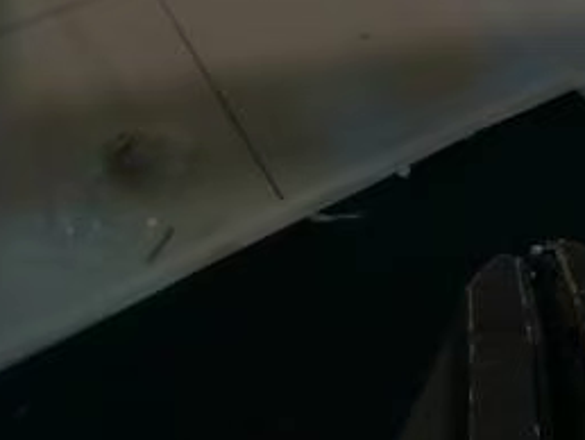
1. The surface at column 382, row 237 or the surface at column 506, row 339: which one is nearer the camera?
the surface at column 506, row 339
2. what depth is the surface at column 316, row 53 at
102.1 cm
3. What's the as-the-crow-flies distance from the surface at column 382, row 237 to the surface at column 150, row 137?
26.6 cm
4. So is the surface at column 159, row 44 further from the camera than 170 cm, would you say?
nope
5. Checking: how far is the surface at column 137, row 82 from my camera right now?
102.3 cm
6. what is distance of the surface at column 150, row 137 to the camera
97.7 cm
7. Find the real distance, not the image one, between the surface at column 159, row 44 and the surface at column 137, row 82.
5.8 cm
